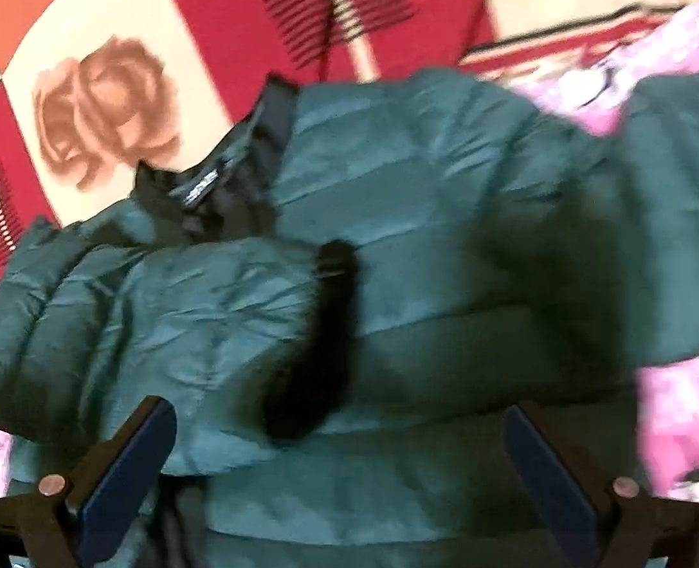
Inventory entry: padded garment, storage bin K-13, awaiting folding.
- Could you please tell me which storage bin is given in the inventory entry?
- The storage bin given is K-13.
- Please tell me the depth of the dark green quilted jacket at (418,247) as seen from the camera. Tell me briefly.
- Roughly 0.201 m.
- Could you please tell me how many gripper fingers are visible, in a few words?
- Two gripper fingers
- Give me the depth of point (274,107). Tell me briefly.
- 0.262 m.
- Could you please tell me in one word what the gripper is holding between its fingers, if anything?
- Nothing
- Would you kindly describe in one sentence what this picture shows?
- A dark teal quilted jacket with one sleeve folded across its front lies on patterned fabric, with the two fingers of a gripper visible at the bottom.
- Depth check: which is nearer the camera, point (397,534) or point (177,529)? Tell me briefly.
- It's point (397,534).
